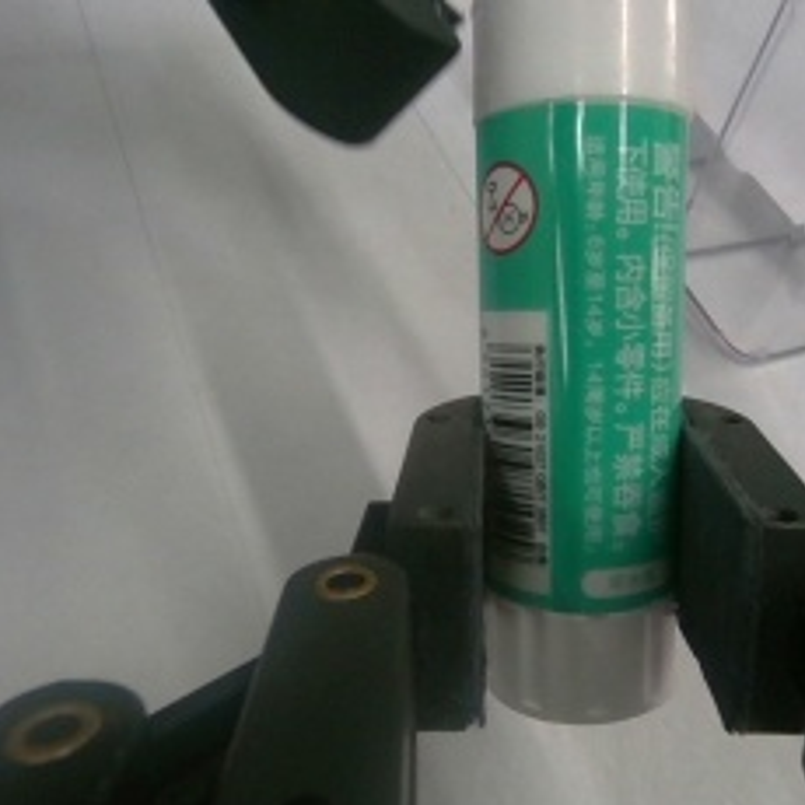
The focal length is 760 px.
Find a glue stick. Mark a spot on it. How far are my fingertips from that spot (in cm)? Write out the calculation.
Where the fingertips would meet: at (569, 463), depth: about 11.2 cm
Glue stick: at (579, 96), depth: about 7.2 cm
Forward = object depth - fingertip depth = 7.2 - 11.2 = -4.0 cm
Right of the fingertips: about -0.2 cm
Down from the fingertips: about -3.7 cm
Total distance = sqrt(forward^2 + right^2 + down^2) = sqrt((-4.0)^2 + (-0.2)^2 + (-3.7)^2) = 5.5 cm
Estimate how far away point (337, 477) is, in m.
0.168
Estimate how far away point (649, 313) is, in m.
0.077
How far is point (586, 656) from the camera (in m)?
0.082
